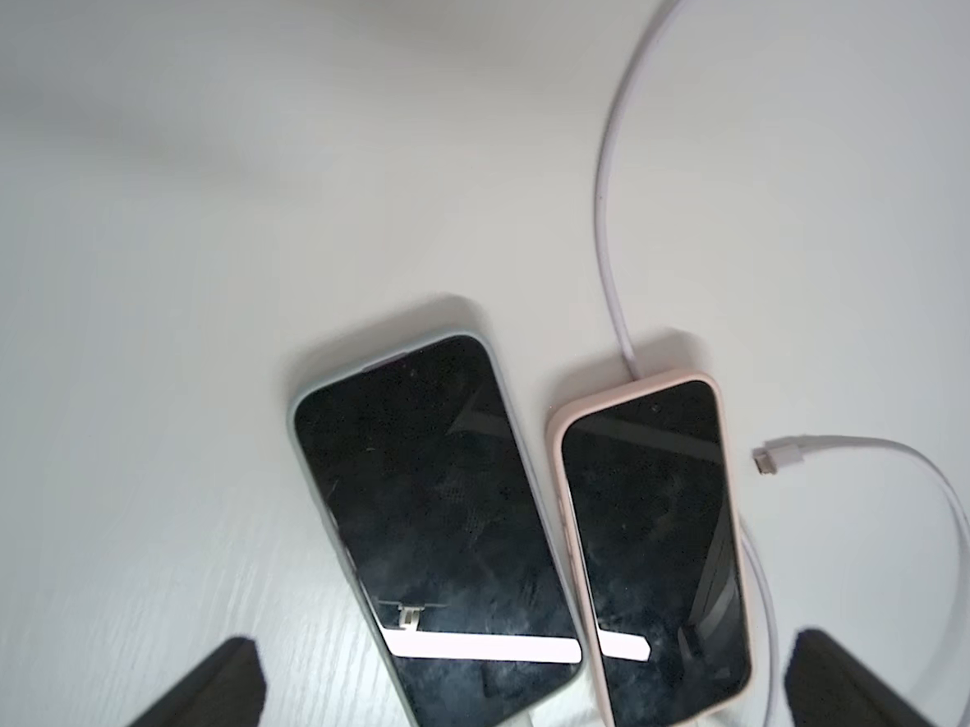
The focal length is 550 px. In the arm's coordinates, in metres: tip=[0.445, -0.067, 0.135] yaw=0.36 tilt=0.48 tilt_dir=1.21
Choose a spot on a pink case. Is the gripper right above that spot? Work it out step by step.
Pink case: at (651, 554)
Going straight down, the gripper lands at: (428, 451)
Offset right in the picture ≈ 0.094 m
Offset up in the picture ≈ -0.052 m
Picture right, in the arm's axes = (cos(yaw), sin(yaw)) = (cos(0.36), sin(0.36)) = (0.936, 0.352)
Picture up, in the arm's axes = (-sin(yaw), cos(yaw)) = (-0.352, 0.936)
Move = offset right · picture right + offset up · picture up = 0.094 · (0.936, 0.352) + (-0.052) · (-0.352, 0.936) = (0.106, -0.016) m
New position = tip + move = (0.445, -0.067) + (0.106, -0.016) = (0.551, -0.083) m
Distance to move = √(0.106² + (-0.016)²) = 0.107 m
Lined up (within 0.02 m)? 0.107 ≥ 0.02, so no
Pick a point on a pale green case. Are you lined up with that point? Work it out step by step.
Pale green case: at (438, 538)
Going straight down, the gripper lands at: (428, 451)
Offset right in the picture ≈ 0.004 m
Offset up in the picture ≈ -0.032 m
Picture right, in the arm's axes = (cos(yaw), sin(yaw)) = (cos(0.36), sin(0.36)) = (0.936, 0.352)
Picture up, in the arm's axes = (-sin(yaw), cos(yaw)) = (-0.352, 0.936)
Move = offset right · picture right + offset up · picture up = 0.004 · (0.936, 0.352) + (-0.032) · (-0.352, 0.936) = (0.015, -0.029) m
New position = tip + move = (0.445, -0.067) + (0.015, -0.029) = (0.460, -0.096) m
Distance to move = √(0.015² + (-0.029)²) = 0.033 m
Lined up (within 0.02 m)? 0.033 ≥ 0.02, so no
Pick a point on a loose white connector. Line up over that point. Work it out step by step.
Loose white connector: at (766, 464)
Going straight down, the gripper lands at: (428, 451)
Offset right in the picture ≈ 0.159 m
Offset up in the picture ≈ -0.024 m
Picture right, in the arm's axes = (cos(yaw), sin(yaw)) = (cos(0.36), sin(0.36)) = (0.936, 0.352)
Picture up, in the arm's axes = (-sin(yaw), cos(yaw)) = (-0.352, 0.936)
Move = offset right · picture right + offset up · picture up = 0.159 · (0.936, 0.352) + (-0.024) · (-0.352, 0.936) = (0.157, 0.034) m
New position = tip + move = (0.445, -0.067) + (0.157, 0.034) = (0.602, -0.033) m
Distance to move = √(0.157² + 0.034²) = 0.161 m
Lined up before moving (within 0.02 m)? 0.161 ≥ 0.02, so no
